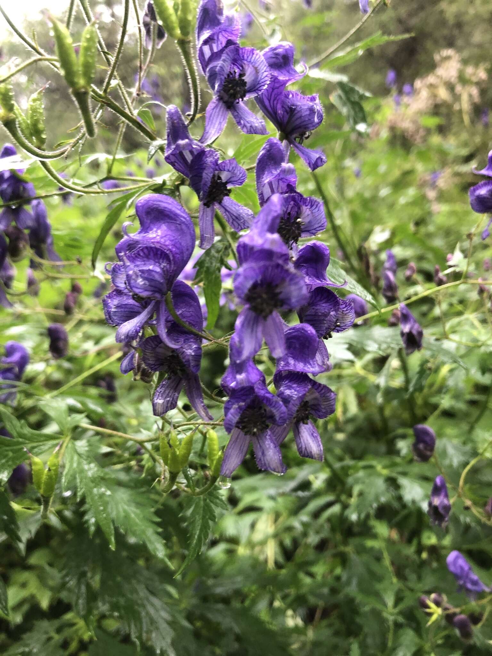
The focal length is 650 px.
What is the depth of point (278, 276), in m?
0.137
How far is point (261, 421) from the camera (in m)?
0.148
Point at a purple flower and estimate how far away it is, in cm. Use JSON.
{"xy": [149, 266], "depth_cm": 14.8}
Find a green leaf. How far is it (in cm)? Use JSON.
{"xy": [212, 277], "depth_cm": 18.2}
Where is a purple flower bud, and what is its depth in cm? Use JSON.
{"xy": [410, 331], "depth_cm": 23.5}
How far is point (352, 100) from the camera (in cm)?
25.7
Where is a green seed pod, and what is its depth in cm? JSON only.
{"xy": [66, 54], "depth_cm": 14.0}
